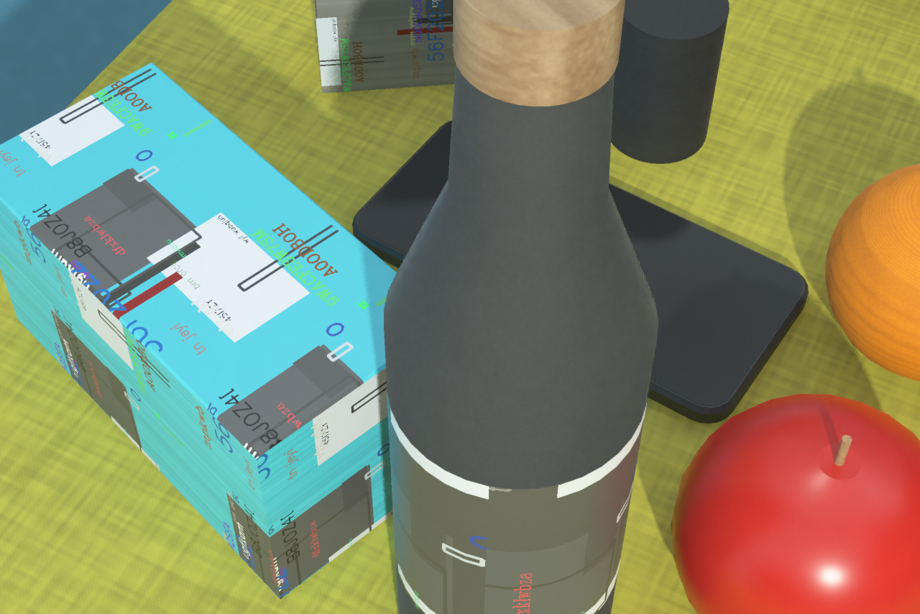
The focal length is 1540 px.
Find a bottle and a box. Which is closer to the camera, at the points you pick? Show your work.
Bottle: at (520, 330), depth: about 30.5 cm
Box: at (207, 317), depth: about 41.8 cm
Comparison: 30.5 < 41.8
Answer: bottle
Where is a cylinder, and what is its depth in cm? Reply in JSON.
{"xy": [666, 77], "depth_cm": 52.8}
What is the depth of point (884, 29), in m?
0.61
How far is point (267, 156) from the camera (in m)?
0.56
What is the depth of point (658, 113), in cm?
54.1
